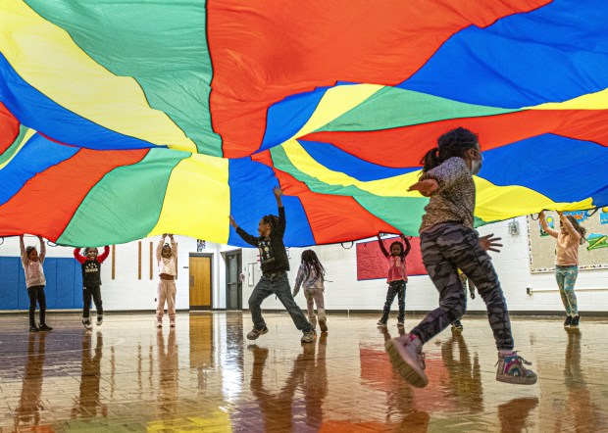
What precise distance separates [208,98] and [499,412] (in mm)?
2188

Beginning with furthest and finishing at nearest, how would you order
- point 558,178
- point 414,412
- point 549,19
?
point 558,178
point 549,19
point 414,412

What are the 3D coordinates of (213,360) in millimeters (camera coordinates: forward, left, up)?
(3885, 641, -1015)

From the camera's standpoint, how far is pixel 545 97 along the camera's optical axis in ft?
11.0

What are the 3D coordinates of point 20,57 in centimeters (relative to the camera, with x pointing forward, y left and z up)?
(277, 143, 80)

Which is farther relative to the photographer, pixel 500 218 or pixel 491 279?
pixel 500 218

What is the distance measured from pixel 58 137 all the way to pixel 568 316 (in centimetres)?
586

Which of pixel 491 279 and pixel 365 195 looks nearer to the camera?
pixel 491 279

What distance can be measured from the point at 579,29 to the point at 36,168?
4.11 meters

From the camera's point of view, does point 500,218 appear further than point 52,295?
No

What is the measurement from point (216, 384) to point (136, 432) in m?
0.98

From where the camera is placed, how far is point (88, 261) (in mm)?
8297

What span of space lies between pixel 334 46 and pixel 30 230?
14.9 ft

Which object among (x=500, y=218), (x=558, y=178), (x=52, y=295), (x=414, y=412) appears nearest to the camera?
(x=414, y=412)

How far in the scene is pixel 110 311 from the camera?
17266 millimetres

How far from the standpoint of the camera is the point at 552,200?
5.51 m

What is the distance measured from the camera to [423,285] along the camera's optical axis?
11.4m

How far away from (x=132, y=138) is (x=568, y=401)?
2950mm

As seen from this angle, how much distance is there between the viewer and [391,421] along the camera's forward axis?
194 cm

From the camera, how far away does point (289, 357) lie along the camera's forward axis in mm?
3986

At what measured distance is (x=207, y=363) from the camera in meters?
3.65

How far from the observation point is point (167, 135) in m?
3.66

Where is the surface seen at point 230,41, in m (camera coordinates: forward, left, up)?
(2.60, 0.35, 0.83)
